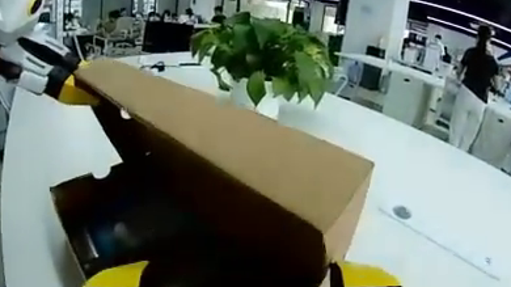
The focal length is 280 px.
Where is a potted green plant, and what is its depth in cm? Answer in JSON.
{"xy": [269, 57], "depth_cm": 62.1}
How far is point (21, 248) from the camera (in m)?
0.280
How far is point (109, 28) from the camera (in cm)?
493.7
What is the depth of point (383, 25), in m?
4.543
